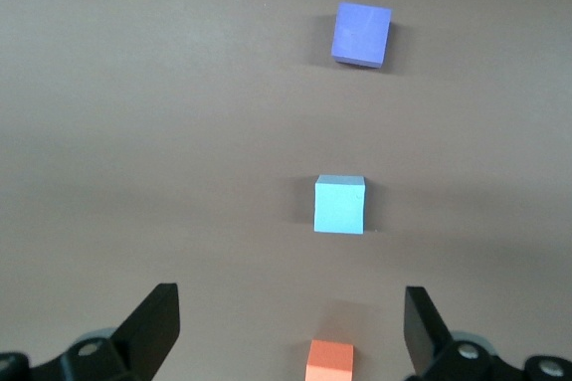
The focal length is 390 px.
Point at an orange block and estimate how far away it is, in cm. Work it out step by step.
Position in the image: (330, 365)
Endpoints: (307, 365), (353, 369)
Apparent span = √((353 - 307)² + (369 - 365)²) = 46 px
Actual span ≈ 6.2 cm
Depth = focal length · actual span / apparent span = 390 · 6.2 / 46 = 52.6 cm
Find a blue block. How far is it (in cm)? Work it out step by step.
Position in the image: (338, 203)
Endpoints: (338, 232), (340, 175)
Apparent span = √((340 - 338)² + (232 - 175)²) = 57 px
Actual span ≈ 7.3 cm
Depth = focal length · actual span / apparent span = 390 · 7.3 / 57 = 49.9 cm
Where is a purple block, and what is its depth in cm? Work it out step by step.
Position in the image: (360, 34)
Endpoints: (334, 30), (387, 39)
Apparent span = √((387 - 334)² + (39 - 30)²) = 54 px
Actual span ≈ 6.1 cm
Depth = focal length · actual span / apparent span = 390 · 6.1 / 54 = 44.1 cm
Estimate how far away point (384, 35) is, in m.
0.436
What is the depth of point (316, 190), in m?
0.472
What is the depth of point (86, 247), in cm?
56.8
